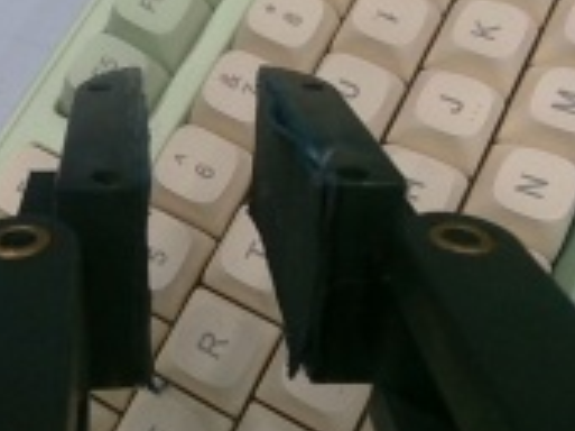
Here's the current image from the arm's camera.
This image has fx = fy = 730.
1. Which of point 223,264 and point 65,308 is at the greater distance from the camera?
point 223,264
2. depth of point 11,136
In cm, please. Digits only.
15.0
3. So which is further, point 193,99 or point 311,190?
point 193,99
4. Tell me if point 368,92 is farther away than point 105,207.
Yes.
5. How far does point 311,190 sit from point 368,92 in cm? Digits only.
6.7
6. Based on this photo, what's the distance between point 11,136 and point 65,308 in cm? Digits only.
9.7
